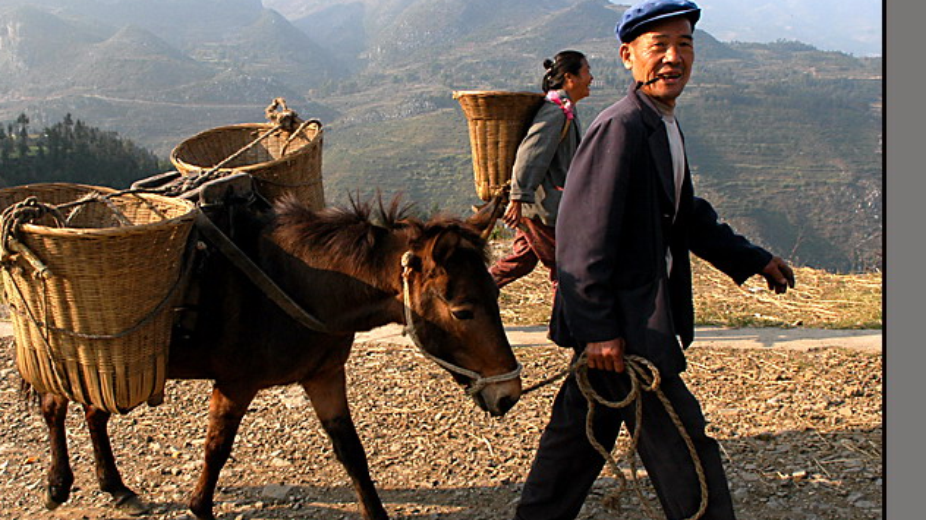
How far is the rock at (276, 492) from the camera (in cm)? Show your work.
Edge pixels: (261, 491), (291, 493)
Real size ≈ 17.2 cm
Size in the image = √((291 − 261)² + (493 − 491)²) = 30 px
Focal length ≈ 840 px
Depth = focal length × real size ÷ size in the image = 840 × 17.2 ÷ 30 = 481.6 cm
